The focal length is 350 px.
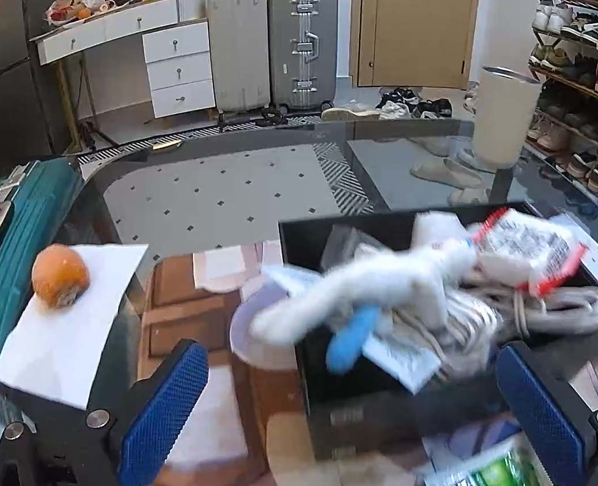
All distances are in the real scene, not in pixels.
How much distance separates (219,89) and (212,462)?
1.847m

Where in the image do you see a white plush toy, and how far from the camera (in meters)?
[365, 291], 0.121 meters

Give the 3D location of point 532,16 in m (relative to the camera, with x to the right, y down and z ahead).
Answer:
(1.364, -1.425, 1.461)

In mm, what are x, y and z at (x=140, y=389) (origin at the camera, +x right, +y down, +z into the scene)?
(-46, 40, 86)

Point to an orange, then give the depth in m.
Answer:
[60, 275], 0.245 m

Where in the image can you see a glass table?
[233,188]

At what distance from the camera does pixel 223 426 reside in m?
0.183

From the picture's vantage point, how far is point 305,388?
0.409ft

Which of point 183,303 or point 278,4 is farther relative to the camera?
point 278,4

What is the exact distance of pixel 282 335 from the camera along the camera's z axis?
0.115 metres

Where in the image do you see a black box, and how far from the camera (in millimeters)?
(365, 400), 117 millimeters

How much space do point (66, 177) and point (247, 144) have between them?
0.365 metres

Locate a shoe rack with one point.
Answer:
[594, 45]

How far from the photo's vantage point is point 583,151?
1.242 m

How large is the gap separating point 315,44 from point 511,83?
4.972 feet

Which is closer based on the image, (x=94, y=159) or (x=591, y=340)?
(x=591, y=340)

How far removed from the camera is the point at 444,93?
2234 mm

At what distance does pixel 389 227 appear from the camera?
0.685 ft

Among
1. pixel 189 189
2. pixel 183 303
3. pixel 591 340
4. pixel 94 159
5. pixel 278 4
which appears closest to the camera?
pixel 591 340

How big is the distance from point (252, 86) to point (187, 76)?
35.8cm

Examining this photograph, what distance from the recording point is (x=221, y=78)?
167.5 cm

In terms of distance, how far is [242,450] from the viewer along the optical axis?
17.1 centimetres
